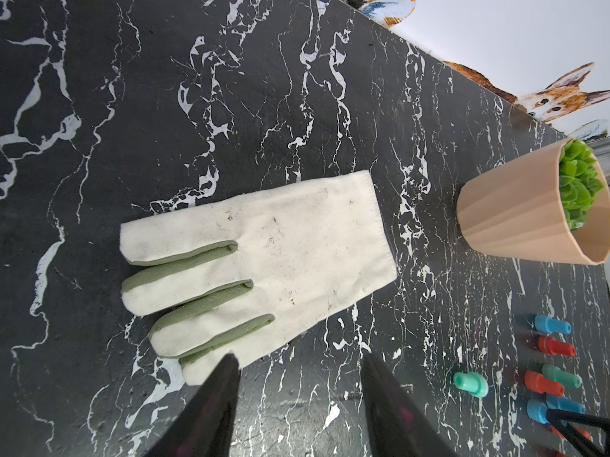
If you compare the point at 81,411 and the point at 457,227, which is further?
the point at 457,227

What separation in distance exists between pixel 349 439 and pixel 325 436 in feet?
0.096

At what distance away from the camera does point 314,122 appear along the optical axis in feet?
0.949

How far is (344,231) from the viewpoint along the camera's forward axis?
281mm

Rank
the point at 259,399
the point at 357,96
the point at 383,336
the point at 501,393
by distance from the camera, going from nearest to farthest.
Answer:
the point at 259,399
the point at 383,336
the point at 357,96
the point at 501,393

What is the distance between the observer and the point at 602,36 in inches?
15.31

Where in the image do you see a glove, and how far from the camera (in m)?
[262,261], 0.235 m

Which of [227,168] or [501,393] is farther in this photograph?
[501,393]

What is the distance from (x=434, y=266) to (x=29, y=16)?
45.8cm

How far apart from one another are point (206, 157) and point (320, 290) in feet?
0.533

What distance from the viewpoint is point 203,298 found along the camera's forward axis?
0.693 feet

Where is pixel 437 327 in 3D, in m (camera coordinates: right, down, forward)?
(0.171, 0.120, 0.336)

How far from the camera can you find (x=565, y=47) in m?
0.409

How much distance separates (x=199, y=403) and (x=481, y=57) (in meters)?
0.590

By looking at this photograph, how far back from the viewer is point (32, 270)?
0.174 m

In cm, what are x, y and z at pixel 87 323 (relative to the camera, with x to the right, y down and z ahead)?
(-15.7, 6.4, 18.4)

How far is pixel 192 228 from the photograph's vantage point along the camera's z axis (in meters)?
0.214

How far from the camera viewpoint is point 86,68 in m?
0.200
